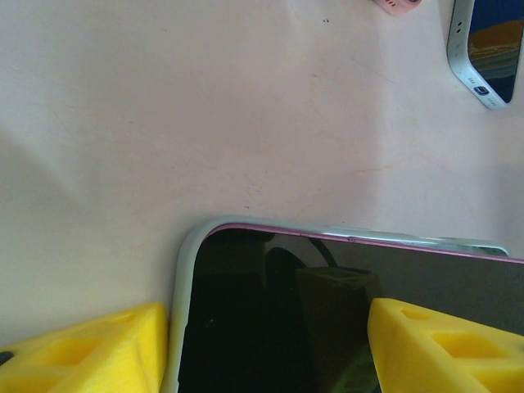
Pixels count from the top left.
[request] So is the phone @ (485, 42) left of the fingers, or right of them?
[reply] Right
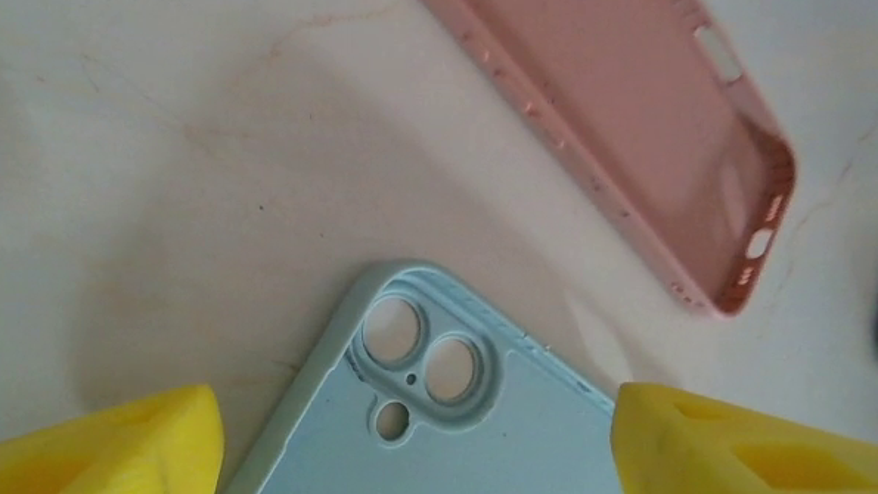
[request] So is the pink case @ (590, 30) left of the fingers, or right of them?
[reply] Right
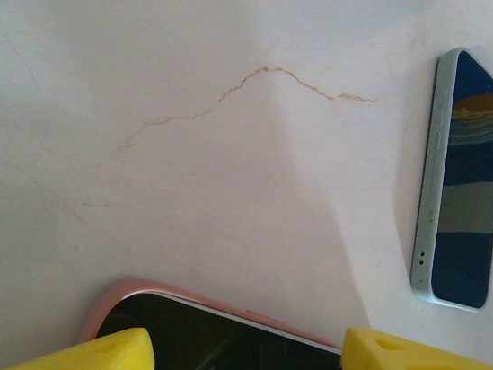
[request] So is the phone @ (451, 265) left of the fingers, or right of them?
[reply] Right
